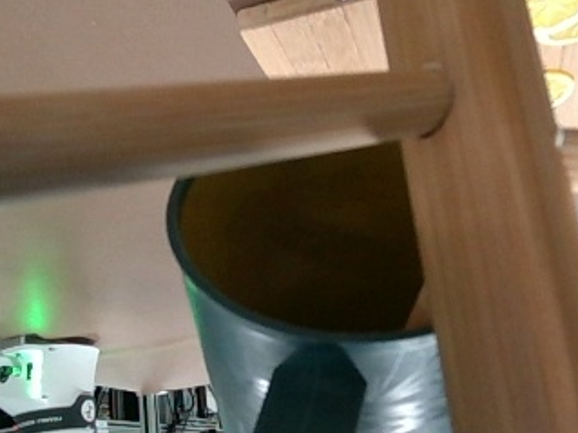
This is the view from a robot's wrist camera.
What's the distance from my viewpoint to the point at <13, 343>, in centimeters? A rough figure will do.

About 114 cm from the camera.

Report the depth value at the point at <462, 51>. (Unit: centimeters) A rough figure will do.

Close to 10 cm.

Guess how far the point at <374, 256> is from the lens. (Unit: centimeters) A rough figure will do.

About 18 cm.

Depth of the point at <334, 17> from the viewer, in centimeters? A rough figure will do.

Around 43 cm.

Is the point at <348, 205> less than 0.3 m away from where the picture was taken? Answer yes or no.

Yes

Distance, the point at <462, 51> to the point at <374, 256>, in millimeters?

Somewhere around 83 mm.

